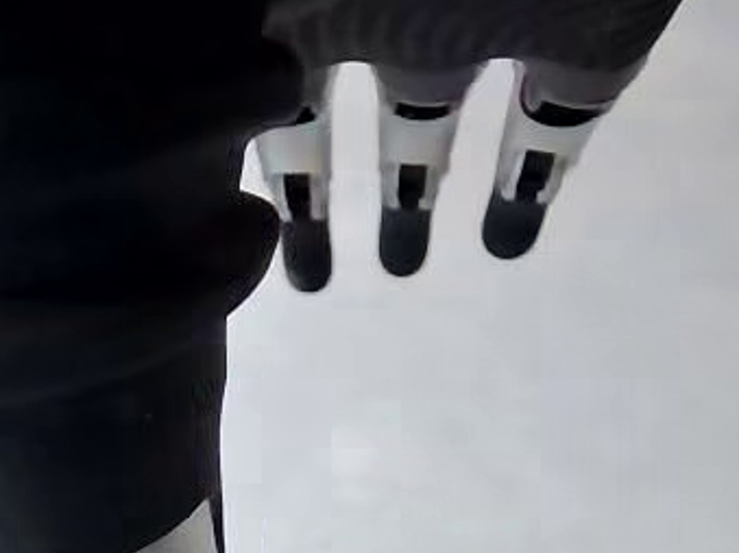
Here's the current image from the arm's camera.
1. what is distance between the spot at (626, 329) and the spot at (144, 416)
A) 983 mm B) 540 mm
B)
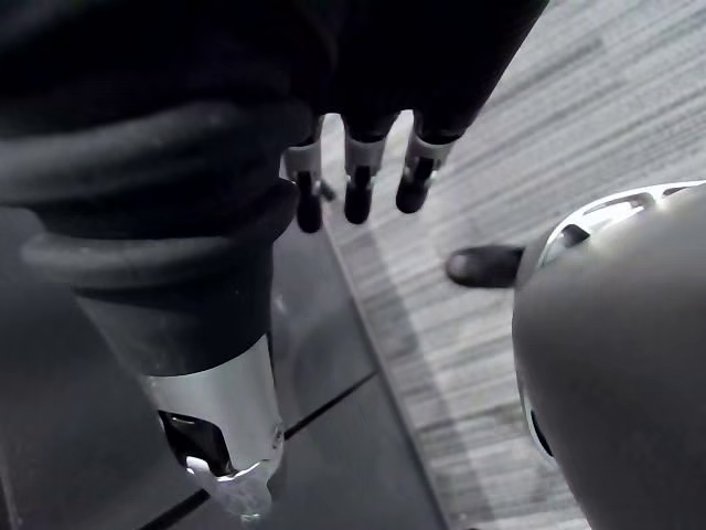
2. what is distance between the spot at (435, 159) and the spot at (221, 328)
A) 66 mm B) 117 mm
B)
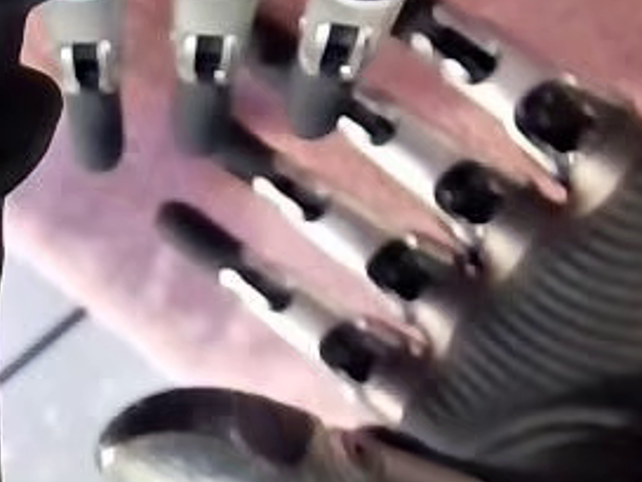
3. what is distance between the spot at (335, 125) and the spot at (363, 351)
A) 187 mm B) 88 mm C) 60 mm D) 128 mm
C)
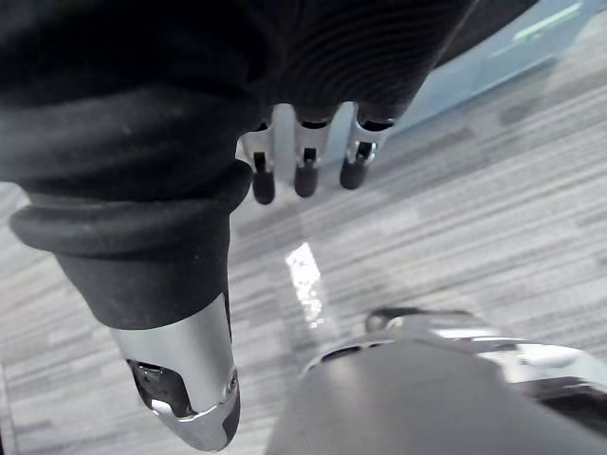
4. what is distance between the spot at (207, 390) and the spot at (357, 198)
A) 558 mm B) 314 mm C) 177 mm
A)
